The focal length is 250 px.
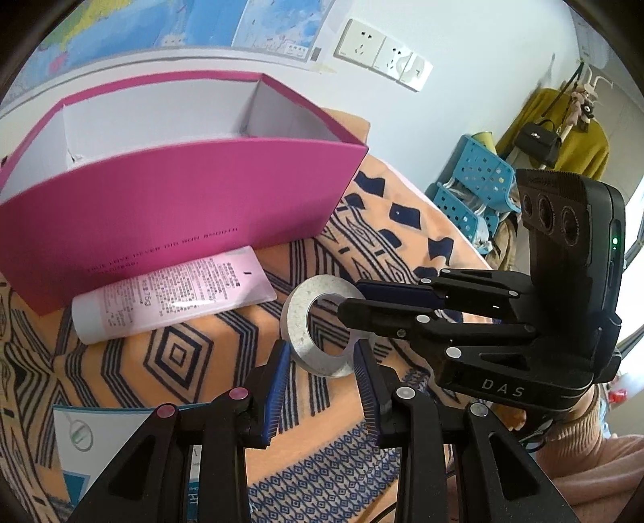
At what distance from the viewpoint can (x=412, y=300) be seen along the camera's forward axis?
148mm

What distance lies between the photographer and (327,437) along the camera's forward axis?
13.9 centimetres

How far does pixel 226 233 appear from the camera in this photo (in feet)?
0.568

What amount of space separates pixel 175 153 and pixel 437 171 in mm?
874

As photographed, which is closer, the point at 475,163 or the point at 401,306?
the point at 401,306

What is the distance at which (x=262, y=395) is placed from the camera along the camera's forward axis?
0.078 meters

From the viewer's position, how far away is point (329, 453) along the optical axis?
0.132 metres

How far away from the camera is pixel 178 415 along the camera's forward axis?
0.203 feet

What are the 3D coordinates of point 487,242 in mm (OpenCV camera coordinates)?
(629, -156, 791)

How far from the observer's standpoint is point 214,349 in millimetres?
149

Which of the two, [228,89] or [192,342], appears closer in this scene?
[192,342]

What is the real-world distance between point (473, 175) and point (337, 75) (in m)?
0.587

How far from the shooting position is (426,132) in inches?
22.02

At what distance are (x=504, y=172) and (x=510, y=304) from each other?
73.5cm

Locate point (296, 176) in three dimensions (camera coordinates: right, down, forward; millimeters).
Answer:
(-19, -76, 164)

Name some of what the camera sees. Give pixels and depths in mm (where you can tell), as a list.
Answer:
- grey speckled ring [301, 318]
- open pink box [181, 193]: 121 mm
- pink tube [173, 292]: 136 mm

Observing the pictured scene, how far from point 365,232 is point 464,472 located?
260 mm
